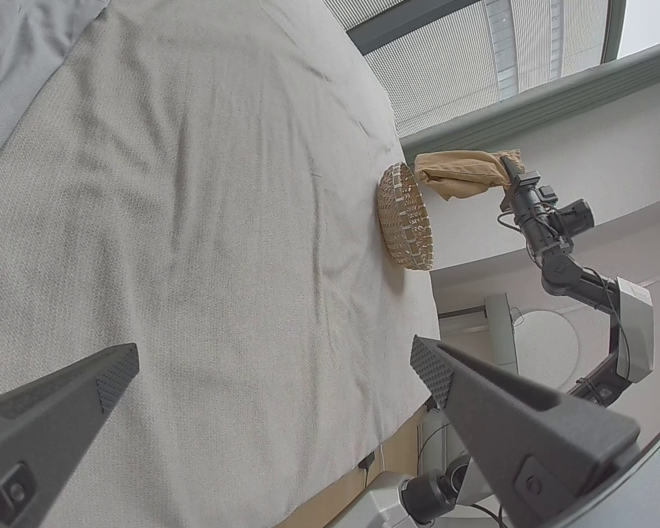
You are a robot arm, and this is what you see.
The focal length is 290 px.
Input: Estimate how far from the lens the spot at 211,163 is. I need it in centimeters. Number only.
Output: 25.7
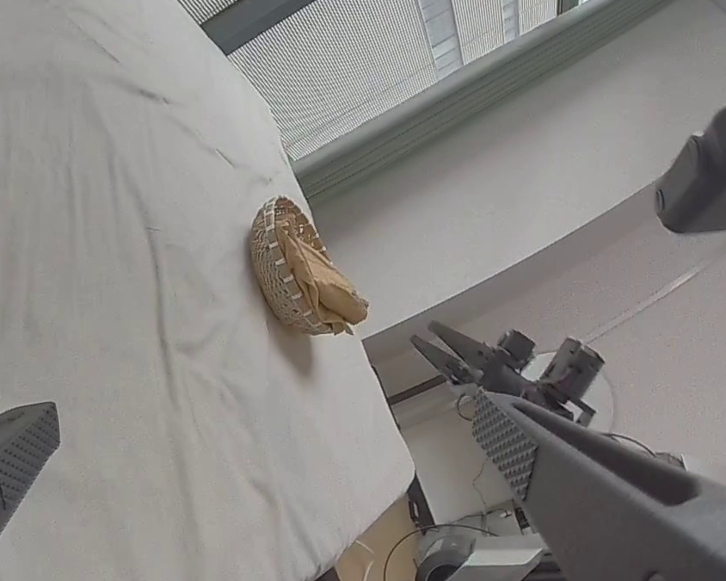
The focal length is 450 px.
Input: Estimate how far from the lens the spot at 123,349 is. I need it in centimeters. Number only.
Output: 38.4
